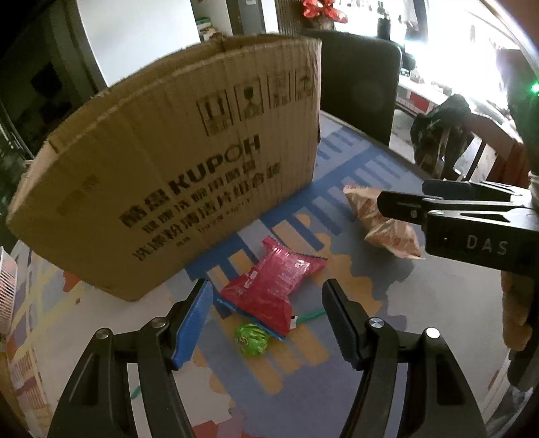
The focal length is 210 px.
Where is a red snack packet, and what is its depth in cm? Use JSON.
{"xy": [261, 292], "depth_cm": 13.7}
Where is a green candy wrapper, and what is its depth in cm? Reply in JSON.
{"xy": [251, 338], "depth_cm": 12.7}
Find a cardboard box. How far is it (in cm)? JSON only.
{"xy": [180, 154], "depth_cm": 10.1}
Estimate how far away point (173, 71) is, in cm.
6.6
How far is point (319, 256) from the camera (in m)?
0.18
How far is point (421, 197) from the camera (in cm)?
9.8
